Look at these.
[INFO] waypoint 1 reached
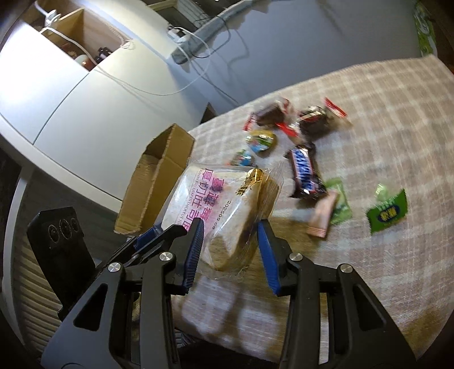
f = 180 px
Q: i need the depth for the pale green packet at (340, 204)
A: 14.5 centimeters
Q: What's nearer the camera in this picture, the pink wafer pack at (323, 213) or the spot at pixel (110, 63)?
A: the pink wafer pack at (323, 213)
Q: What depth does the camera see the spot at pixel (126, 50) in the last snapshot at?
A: 47.7 centimeters
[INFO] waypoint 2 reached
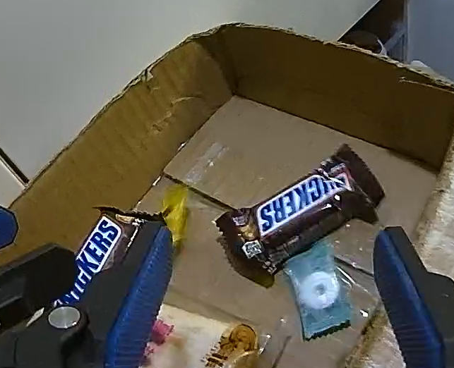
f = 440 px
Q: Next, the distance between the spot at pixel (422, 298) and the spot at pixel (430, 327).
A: 0.9 centimeters
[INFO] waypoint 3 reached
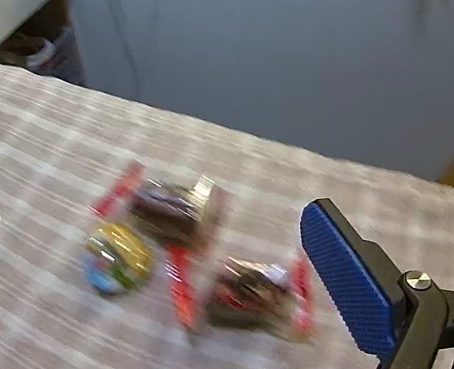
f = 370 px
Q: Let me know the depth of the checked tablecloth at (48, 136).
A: 28.3 centimeters
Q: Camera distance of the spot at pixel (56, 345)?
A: 20.1 centimeters
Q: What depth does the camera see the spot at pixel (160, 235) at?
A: 24.8 centimeters
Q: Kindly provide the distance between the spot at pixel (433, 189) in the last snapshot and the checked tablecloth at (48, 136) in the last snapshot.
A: 32.9 centimeters
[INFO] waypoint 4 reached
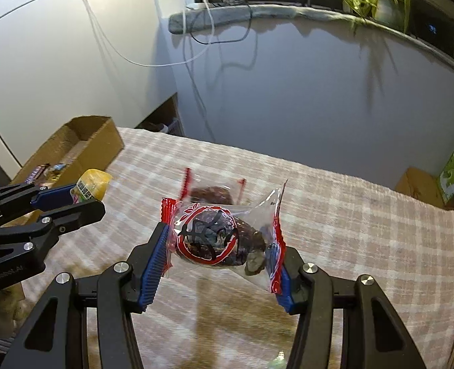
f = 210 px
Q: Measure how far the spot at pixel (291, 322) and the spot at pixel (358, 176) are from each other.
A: 72.5 centimeters
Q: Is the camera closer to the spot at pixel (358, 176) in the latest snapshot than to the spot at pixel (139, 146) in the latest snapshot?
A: nope
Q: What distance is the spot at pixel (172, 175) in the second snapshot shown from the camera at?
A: 26.7 centimeters
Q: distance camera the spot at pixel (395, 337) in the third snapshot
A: 7.1 centimeters
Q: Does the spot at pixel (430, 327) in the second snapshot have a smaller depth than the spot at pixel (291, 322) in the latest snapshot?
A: yep
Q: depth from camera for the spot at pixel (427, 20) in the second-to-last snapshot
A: 55.0 centimeters
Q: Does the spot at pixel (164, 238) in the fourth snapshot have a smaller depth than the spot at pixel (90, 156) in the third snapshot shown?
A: yep
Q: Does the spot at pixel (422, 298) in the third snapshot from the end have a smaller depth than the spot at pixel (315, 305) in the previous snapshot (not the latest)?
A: yep
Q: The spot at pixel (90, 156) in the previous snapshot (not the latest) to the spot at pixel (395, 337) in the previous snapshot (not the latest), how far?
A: 25.9 centimeters
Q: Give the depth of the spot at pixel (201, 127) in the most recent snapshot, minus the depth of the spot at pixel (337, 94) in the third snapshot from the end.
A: 62.9 centimeters
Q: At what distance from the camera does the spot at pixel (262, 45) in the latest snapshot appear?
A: 50.4 centimeters
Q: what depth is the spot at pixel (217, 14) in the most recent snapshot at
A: 46.0 centimeters
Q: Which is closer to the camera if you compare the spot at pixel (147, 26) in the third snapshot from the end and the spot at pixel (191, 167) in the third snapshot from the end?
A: the spot at pixel (191, 167) in the third snapshot from the end
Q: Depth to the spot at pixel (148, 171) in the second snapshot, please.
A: 26.6 centimeters
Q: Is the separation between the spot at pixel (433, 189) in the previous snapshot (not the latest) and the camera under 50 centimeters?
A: yep
